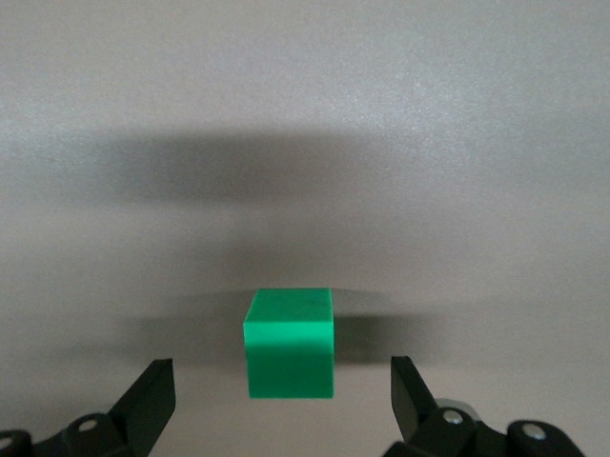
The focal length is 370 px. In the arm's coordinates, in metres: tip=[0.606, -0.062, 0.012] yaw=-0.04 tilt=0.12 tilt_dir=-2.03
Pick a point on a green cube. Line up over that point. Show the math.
Green cube: at (289, 326)
Where the gripper would land: (282, 364)
Gap right in the picture ≈ 0.005 m
Gap up in the picture ≈ 0.027 m
Picture right, in the arm's axes = (cos(yaw), sin(yaw)) = (cos(-0.04), sin(-0.04)) = (0.999, -0.040)
Picture up, in the arm's axes = (-sin(yaw), cos(yaw)) = (0.040, 0.999)
Move = gap right × picture right + gap up × picture up = 0.005 × (0.999, -0.040) + 0.027 × (0.040, 0.999) = (0.006, 0.027) m
Goal = tip + move = (0.606, -0.062) + (0.006, 0.027) = (0.612, -0.035) m
Length of the move = √(0.006² + 0.027²) = 0.028 m
Already lined up (within 0.02 m)? 0.028 ≥ 0.02, so no
